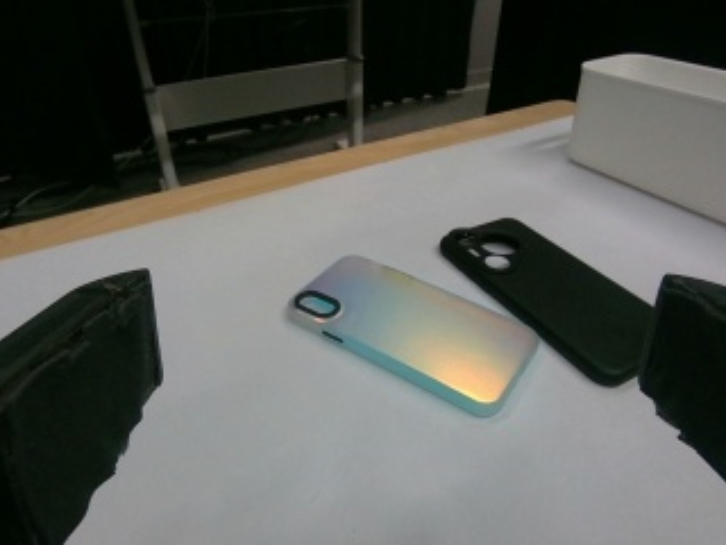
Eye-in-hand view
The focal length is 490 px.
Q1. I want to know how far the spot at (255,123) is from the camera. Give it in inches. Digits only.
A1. 87.4

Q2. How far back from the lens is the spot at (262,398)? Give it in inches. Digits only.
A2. 10.4

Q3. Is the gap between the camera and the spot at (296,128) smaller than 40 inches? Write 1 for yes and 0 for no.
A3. 0

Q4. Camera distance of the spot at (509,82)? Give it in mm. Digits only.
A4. 1541

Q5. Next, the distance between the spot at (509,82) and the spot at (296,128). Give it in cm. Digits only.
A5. 107.6

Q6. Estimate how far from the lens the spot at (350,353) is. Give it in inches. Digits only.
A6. 11.5

